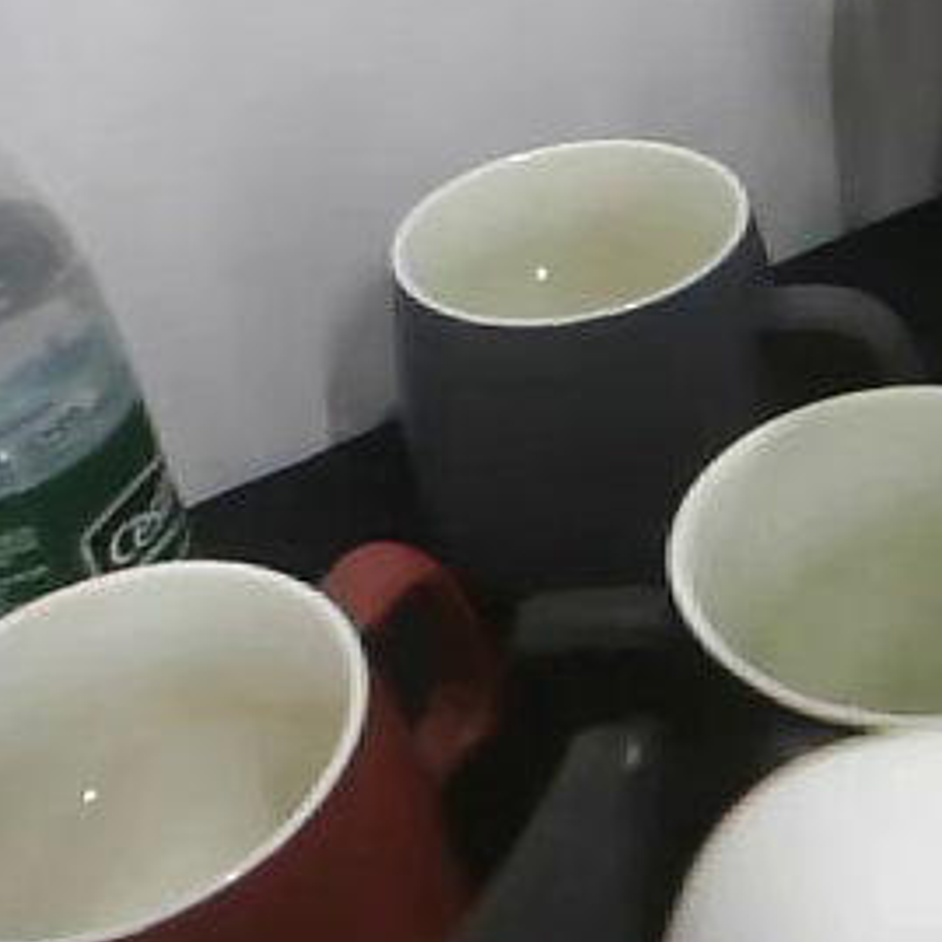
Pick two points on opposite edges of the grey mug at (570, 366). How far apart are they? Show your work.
True span: about 9.1 cm
Endpoints: (420, 486), (754, 220)
Apparent span = sqrt((754 - 420)^2 + (486 - 220)^2) = 427 px
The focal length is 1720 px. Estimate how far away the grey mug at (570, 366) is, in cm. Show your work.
Distance = focal length * true span / apparent span = 1720 * 9.1 / 427 = 36.7 cm
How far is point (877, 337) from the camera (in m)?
0.36
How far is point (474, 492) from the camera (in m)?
0.36
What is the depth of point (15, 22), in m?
0.35
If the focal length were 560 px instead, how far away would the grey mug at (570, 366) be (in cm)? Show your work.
Distance = focal length * true span / apparent span = 560 * 9.1 / 427 = 11.9 cm
